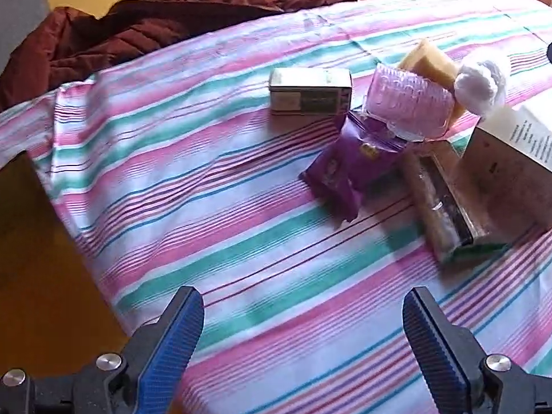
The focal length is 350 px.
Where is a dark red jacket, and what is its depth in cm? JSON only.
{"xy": [173, 14], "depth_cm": 45.2}
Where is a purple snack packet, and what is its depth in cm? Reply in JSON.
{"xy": [350, 169], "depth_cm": 23.6}
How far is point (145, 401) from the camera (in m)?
0.068
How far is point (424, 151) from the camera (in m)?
0.258
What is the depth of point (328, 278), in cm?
21.8
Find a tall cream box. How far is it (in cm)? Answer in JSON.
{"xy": [531, 157], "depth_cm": 21.2}
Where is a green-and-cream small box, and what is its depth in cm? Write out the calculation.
Position in the image: (310, 91)
Endpoints: (269, 91), (351, 92)
Size in pixels = √((351 − 269)² + (92 − 91)²) = 82 px
Real size ≈ 7.1 cm
Depth = focal length × real size / size in pixels = 350 × 7.1 / 82 = 30.3 cm
